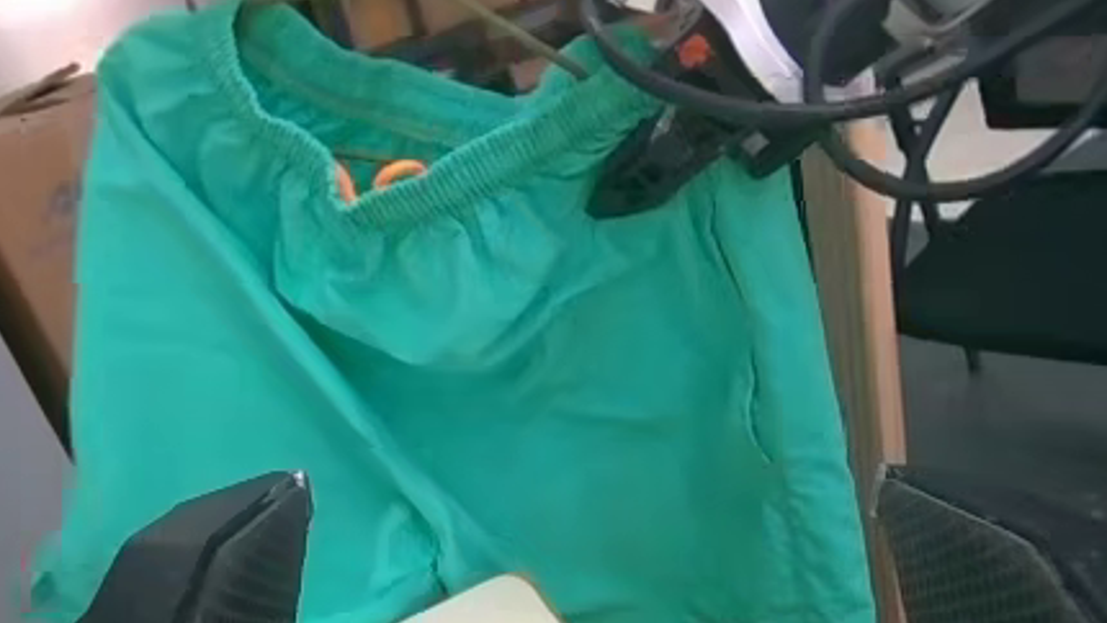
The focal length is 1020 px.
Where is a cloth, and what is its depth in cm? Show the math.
Location: (511, 382)
Edge pixels: (78, 338), (839, 434)
Size in pixels = √((839 − 78)² + (434 − 338)²) = 767 px
Actual size ≈ 32.6 cm
Depth = focal length × actual size / size in pixels = 1020 × 32.6 / 767 = 43.4 cm
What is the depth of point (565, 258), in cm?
43.1
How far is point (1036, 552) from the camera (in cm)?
7.7
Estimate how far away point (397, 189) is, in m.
0.40
